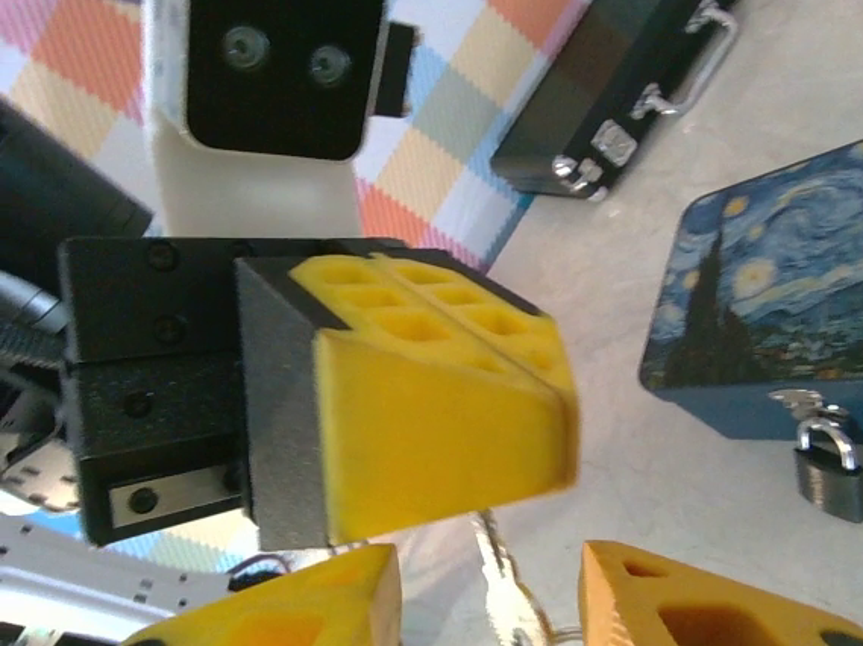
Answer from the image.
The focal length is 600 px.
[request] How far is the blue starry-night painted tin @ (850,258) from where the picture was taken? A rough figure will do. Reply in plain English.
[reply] It's about 26 centimetres away.
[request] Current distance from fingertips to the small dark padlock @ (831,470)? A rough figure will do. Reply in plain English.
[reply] Looks like 24 centimetres.
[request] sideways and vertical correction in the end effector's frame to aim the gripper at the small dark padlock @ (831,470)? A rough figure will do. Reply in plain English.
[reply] Move 16 centimetres right and 9 centimetres down.
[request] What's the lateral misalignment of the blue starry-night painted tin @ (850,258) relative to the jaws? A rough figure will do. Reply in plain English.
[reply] Roughly 16 centimetres right.
